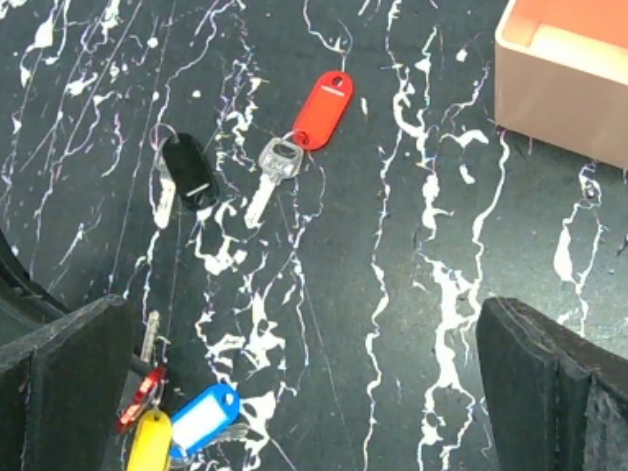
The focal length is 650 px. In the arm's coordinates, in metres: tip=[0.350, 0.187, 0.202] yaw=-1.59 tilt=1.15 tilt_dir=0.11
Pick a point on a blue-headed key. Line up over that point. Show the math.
Blue-headed key: at (204, 419)
Going straight down, the gripper lands at: (411, 357)
Gap right in the picture ≈ -0.108 m
Gap up in the picture ≈ -0.031 m
Picture right, in the arm's axes = (cos(yaw), sin(yaw)) = (cos(-1.59), sin(-1.59)) = (-0.019, -1.000)
Picture up, in the arm's axes = (-sin(yaw), cos(yaw)) = (1.000, -0.019)
Move = gap right · picture right + gap up · picture up = -0.108 · (-0.019, -1.000) + (-0.031) · (1.000, -0.019) = (-0.029, 0.109) m
New position = tip + move = (0.350, 0.187) + (-0.029, 0.109) = (0.321, 0.296) m
Distance to move = √((-0.029)² + 0.109²) = 0.113 m
Lined up before the move (within 0.02 m)? 0.113 ≥ 0.02, so no
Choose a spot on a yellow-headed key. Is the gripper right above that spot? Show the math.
Yellow-headed key: at (148, 457)
Going straight down, the gripper lands at: (411, 357)
Gap right in the picture ≈ -0.138 m
Gap up in the picture ≈ -0.050 m
Picture right, in the arm's axes = (cos(yaw), sin(yaw)) = (cos(-1.59), sin(-1.59)) = (-0.019, -1.000)
Picture up, in the arm's axes = (-sin(yaw), cos(yaw)) = (1.000, -0.019)
Move = gap right · picture right + gap up · picture up = -0.138 · (-0.019, -1.000) + (-0.050) · (1.000, -0.019) = (-0.047, 0.139) m
New position = tip + move = (0.350, 0.187) + (-0.047, 0.139) = (0.303, 0.326) m
Distance to move = √((-0.047)² + 0.139²) = 0.147 m
Lined up (within 0.02 m)? 0.147 ≥ 0.02, so no
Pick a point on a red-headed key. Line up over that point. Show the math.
Red-headed key: at (323, 109)
Going straight down, the gripper lands at: (411, 357)
Gap right in the picture ≈ -0.044 m
Gap up in the picture ≈ 0.135 m
Picture right, in the arm's axes = (cos(yaw), sin(yaw)) = (cos(-1.59), sin(-1.59)) = (-0.019, -1.000)
Picture up, in the arm's axes = (-sin(yaw), cos(yaw)) = (1.000, -0.019)
Move = gap right · picture right + gap up · picture up = -0.044 · (-0.019, -1.000) + 0.135 · (1.000, -0.019) = (0.136, 0.041) m
New position = tip + move = (0.350, 0.187) + (0.136, 0.041) = (0.486, 0.228) m
Distance to move = √(0.136² + 0.041²) = 0.142 m
Lined up before the move (within 0.02 m)? 0.142 ≥ 0.02, so no
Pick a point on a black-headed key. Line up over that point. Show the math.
Black-headed key: at (189, 168)
Going straight down, the gripper lands at: (411, 357)
Gap right in the picture ≈ -0.122 m
Gap up in the picture ≈ 0.107 m
Picture right, in the arm's axes = (cos(yaw), sin(yaw)) = (cos(-1.59), sin(-1.59)) = (-0.019, -1.000)
Picture up, in the arm's axes = (-sin(yaw), cos(yaw)) = (1.000, -0.019)
Move = gap right · picture right + gap up · picture up = -0.122 · (-0.019, -1.000) + 0.107 · (1.000, -0.019) = (0.109, 0.120) m
New position = tip + move = (0.350, 0.187) + (0.109, 0.120) = (0.459, 0.307) m
Distance to move = √(0.109² + 0.120²) = 0.162 m
Lined up before the move (within 0.02 m)? 0.162 ≥ 0.02, so no
